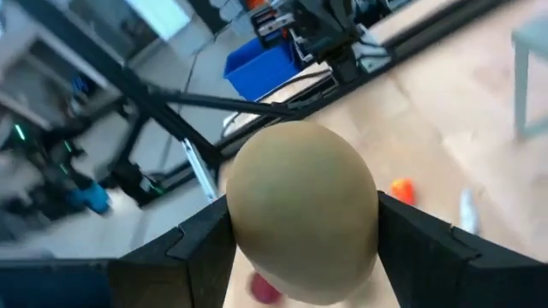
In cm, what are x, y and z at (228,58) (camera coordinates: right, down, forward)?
(-41.8, -86.4, 246.6)

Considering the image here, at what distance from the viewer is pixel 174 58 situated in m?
4.881

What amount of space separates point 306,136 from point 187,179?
0.684 m

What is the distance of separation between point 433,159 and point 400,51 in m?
0.257

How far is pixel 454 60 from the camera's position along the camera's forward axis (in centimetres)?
46.1

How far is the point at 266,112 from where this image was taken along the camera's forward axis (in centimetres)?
58.9

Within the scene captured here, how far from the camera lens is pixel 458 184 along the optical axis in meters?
0.341

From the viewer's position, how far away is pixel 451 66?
457 mm

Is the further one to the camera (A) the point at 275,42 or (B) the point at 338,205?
(A) the point at 275,42

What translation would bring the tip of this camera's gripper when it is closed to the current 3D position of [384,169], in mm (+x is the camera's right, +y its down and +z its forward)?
(153, 3, 306)

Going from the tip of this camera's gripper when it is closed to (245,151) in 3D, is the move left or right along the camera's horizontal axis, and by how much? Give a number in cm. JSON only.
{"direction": "left", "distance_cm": 2.0}

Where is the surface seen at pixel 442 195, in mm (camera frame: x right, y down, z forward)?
(210, 50, 345)

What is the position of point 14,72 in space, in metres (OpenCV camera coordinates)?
(-3.714, -1.162, 3.872)

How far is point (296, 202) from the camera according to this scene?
3.24 inches

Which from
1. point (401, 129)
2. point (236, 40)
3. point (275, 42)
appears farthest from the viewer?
point (236, 40)

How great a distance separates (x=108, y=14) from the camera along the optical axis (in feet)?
15.420

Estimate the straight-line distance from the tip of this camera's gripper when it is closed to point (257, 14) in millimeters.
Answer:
325

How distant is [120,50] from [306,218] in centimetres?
610.9

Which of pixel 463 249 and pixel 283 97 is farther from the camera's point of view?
pixel 283 97

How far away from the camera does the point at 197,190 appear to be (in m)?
0.675

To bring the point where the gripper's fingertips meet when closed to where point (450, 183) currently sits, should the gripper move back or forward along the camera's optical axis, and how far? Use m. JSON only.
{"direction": "forward", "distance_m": 0.238}

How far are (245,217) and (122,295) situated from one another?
49 millimetres

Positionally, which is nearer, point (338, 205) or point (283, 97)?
point (338, 205)

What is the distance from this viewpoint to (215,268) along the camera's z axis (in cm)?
7.6

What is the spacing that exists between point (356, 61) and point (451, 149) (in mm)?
257

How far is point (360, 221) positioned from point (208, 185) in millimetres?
556

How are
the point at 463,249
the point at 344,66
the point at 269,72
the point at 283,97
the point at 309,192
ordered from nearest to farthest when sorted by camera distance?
the point at 463,249 < the point at 309,192 < the point at 344,66 < the point at 283,97 < the point at 269,72
